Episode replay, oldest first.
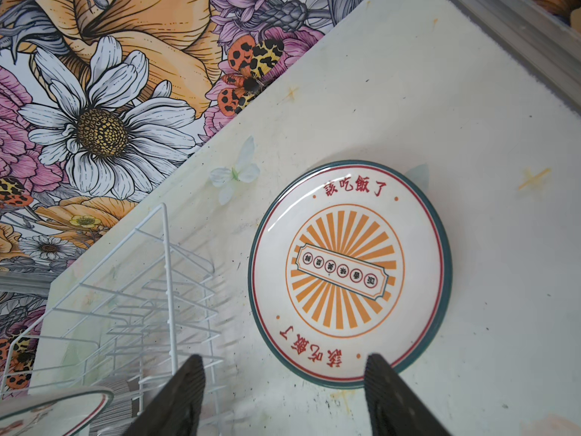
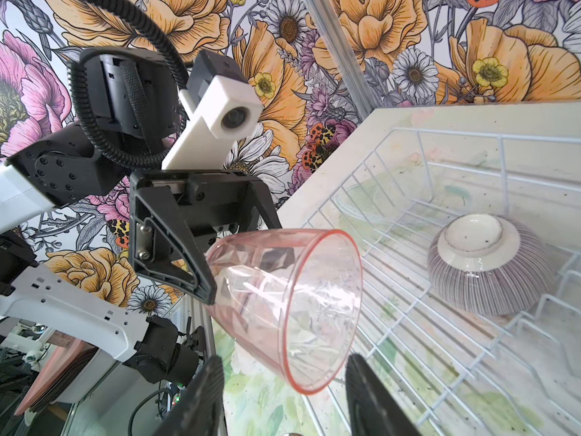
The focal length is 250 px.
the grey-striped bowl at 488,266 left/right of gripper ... right
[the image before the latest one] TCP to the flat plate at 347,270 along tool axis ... 13.8 cm
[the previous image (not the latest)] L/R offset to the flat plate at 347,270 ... 6.5 cm right
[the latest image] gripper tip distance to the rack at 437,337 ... 28.2 cm
